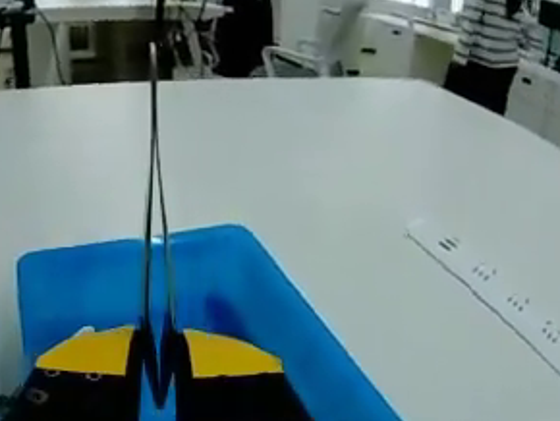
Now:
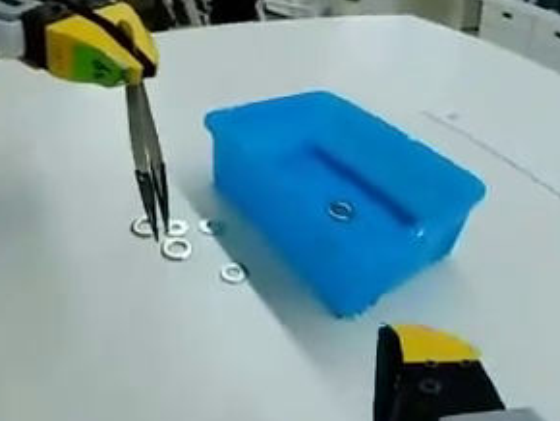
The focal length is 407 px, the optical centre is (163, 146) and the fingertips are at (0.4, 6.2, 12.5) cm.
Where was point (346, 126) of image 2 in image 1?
[257, 282]
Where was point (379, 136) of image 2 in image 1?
[292, 309]
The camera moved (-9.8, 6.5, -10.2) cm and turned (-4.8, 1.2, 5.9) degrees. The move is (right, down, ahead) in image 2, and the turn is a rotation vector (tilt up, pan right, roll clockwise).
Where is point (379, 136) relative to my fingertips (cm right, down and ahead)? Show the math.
In image 1: (292, 309)
Lens distortion: too large to triangulate
Estimated depth ≈ 27.4 cm
Right of the camera ≈ 16.1 cm
Down from the camera ≈ -0.8 cm
Offset = (right, down, depth) − fingertips = (16.1, -0.8, 27.4) − (0.4, 6.2, 12.5) = (15.7, -7.0, 14.9) cm
Would the fingertips close on that exact spot? no
